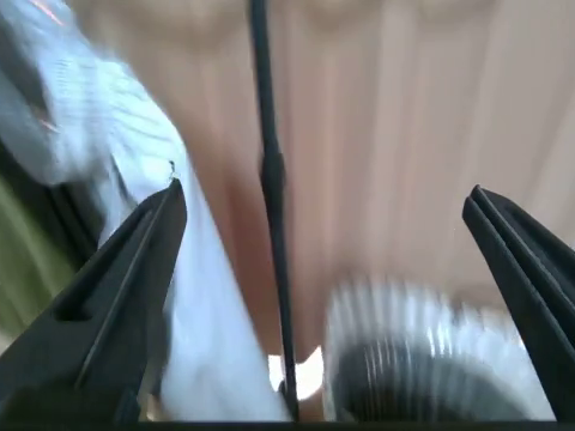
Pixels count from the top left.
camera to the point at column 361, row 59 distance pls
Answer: 0.603 meters
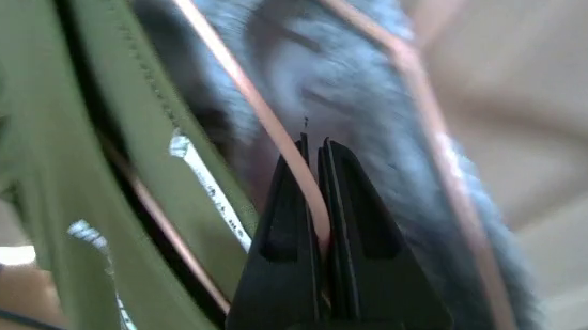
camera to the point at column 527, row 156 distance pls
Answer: 0.339 meters
